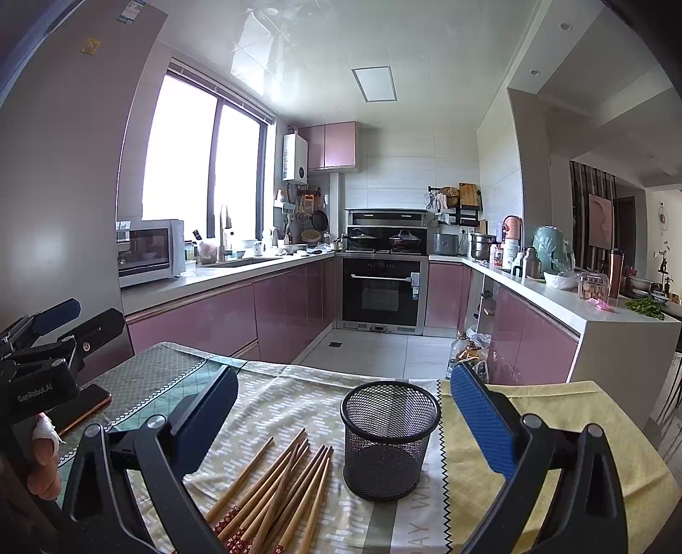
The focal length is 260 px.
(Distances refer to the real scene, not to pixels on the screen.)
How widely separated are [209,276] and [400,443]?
1.071m

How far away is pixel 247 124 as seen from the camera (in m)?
2.022

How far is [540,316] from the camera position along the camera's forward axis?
2.378ft

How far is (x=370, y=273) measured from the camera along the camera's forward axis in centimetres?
253.8

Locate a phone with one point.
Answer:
(88, 407)

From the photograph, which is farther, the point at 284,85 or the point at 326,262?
the point at 326,262

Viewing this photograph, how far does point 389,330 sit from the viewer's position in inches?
102.99

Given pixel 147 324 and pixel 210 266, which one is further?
pixel 210 266

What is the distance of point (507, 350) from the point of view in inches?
41.64

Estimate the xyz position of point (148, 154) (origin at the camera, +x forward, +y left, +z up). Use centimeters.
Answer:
(106.2, 116.4, 83.8)

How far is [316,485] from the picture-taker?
0.220 m

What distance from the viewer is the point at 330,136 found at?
2596 millimetres

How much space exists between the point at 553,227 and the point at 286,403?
182.6 cm

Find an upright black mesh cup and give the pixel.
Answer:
(390, 439)

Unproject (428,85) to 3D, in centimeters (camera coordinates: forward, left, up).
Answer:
(158.7, -71.8, 177.0)

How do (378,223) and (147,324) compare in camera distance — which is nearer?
(147,324)

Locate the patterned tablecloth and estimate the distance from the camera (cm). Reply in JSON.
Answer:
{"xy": [299, 396], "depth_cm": 38.5}

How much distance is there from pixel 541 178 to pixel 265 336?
7.087ft

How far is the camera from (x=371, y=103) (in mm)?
2048

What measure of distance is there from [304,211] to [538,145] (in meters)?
2.493
